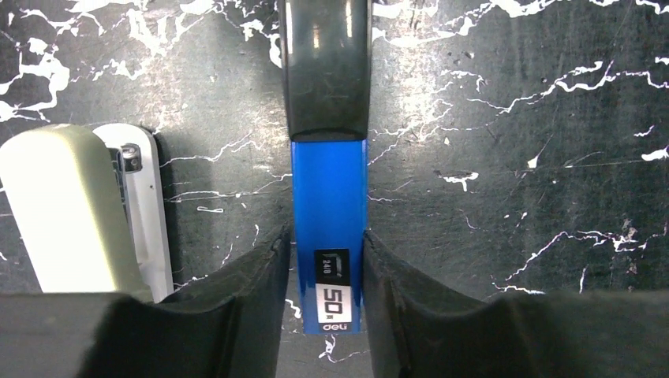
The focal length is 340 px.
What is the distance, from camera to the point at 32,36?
0.496ft

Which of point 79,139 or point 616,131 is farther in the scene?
point 616,131

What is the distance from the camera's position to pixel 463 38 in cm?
15.2

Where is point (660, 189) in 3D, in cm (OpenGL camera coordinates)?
(16.1, 0.1, -16.3)

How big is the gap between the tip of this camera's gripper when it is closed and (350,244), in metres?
0.030

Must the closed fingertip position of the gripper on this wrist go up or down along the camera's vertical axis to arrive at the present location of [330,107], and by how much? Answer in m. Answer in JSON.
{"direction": "up", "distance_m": 0.043}

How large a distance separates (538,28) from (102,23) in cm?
19.5

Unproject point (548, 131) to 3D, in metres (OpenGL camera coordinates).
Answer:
(0.103, 0.029, -0.159)

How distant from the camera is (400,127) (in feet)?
0.518

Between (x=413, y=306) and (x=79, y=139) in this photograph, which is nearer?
(x=413, y=306)

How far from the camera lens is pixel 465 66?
15.4 cm

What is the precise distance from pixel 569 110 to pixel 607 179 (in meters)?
0.039

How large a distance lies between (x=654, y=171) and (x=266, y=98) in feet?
0.616

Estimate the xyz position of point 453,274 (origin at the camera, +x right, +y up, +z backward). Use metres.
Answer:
(0.062, -0.041, -0.169)

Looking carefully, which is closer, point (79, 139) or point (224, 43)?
point (79, 139)

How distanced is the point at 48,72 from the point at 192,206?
0.088m

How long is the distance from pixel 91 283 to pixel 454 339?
0.126 m

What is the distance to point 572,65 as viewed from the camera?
0.154 m

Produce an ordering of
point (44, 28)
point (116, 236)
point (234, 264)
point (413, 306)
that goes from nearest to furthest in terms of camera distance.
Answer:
point (413, 306) < point (234, 264) < point (116, 236) < point (44, 28)

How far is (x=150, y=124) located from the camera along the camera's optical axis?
0.157 m

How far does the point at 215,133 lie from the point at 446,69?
0.360ft

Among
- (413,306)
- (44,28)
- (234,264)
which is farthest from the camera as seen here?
(44,28)

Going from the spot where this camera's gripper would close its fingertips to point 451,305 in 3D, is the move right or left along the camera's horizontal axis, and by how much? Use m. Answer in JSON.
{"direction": "right", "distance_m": 0.027}

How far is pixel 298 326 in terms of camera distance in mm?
172

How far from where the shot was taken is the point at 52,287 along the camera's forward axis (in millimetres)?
120

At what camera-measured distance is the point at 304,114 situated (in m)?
0.103

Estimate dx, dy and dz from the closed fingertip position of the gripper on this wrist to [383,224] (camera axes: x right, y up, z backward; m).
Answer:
(0.029, 0.002, -0.015)
